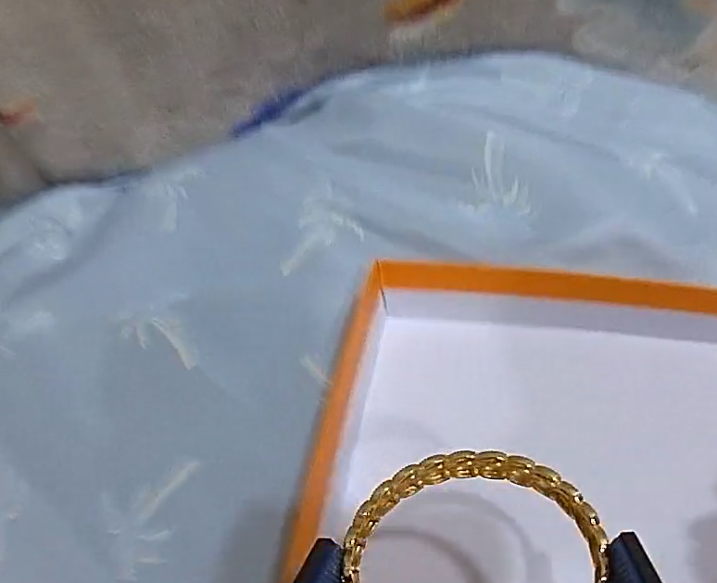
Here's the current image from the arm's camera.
point <170, 379> camera range:
227 mm
point <137, 3> depth (from camera):
269 mm
the pale blue quilted cover at <102, 397> depth value:
223 mm
more distant of point <600, 314> / point <331, 199>:
point <331, 199>
point <79, 513> camera range:
188 mm
depth to point <689, 322>:
207 mm
